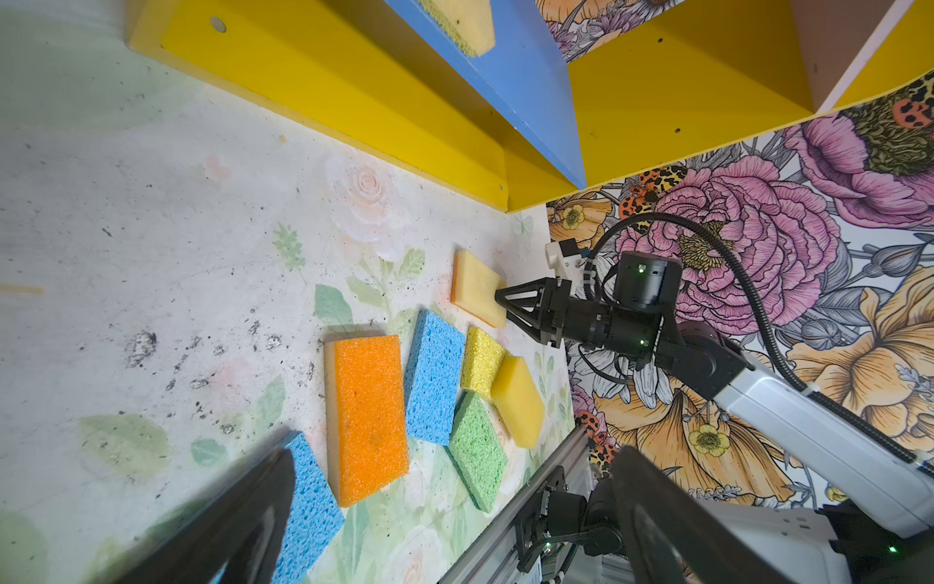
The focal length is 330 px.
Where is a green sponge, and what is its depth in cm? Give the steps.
Location: (475, 448)
Endpoints: (457, 407), (496, 497)
Apparent size = sqrt((496 - 457)^2 + (497 - 407)^2) = 98 px
Real size ≈ 12.2 cm
Distance = focal length * real size / apparent size = 330 * 12.2 / 98 = 41.1 cm
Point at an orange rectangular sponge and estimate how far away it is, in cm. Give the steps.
Location: (368, 447)
Endpoints: (327, 424), (405, 418)
Apparent size = sqrt((405 - 327)^2 + (424 - 418)^2) = 78 px
Real size ≈ 6.9 cm
Distance = focal length * real size / apparent size = 330 * 6.9 / 78 = 29.2 cm
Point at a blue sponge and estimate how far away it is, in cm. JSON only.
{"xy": [433, 372], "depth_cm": 35.4}
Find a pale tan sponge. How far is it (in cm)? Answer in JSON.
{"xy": [478, 282], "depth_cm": 44.9}
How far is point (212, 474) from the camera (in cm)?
19.6
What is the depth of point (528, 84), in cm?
34.8
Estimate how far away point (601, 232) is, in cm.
81.6
